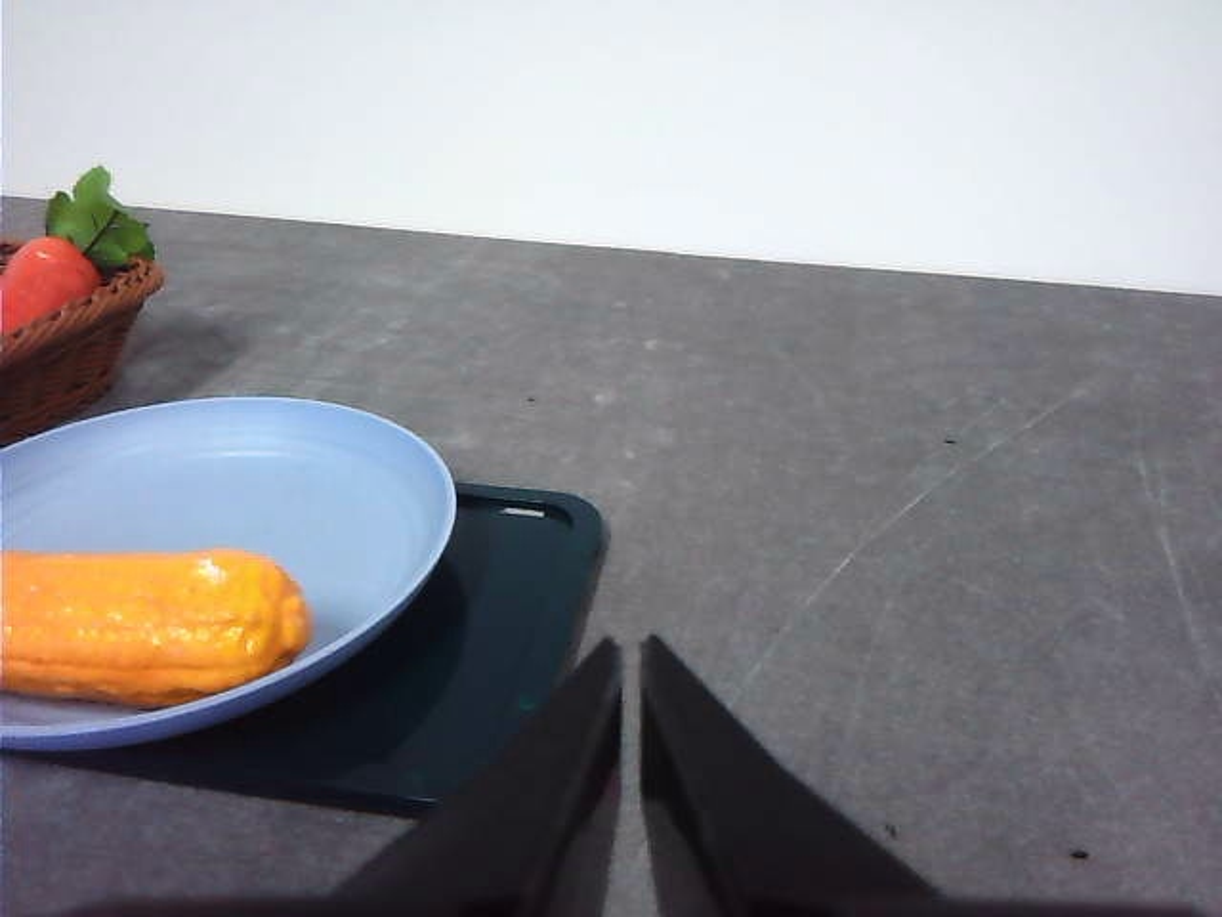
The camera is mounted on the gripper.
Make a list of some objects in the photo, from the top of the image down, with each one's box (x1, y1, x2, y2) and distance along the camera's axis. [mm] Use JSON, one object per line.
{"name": "green leafy vegetable", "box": [46, 166, 155, 273], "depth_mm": 438}
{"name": "red tomato", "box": [0, 237, 101, 332], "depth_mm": 415}
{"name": "brown wicker basket", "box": [0, 260, 164, 445], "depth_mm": 406}
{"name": "light blue plate", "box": [0, 397, 456, 751], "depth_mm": 365}
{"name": "black tray", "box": [48, 483, 603, 816], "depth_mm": 274}
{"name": "orange corn cob", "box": [0, 548, 311, 707], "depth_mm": 246}

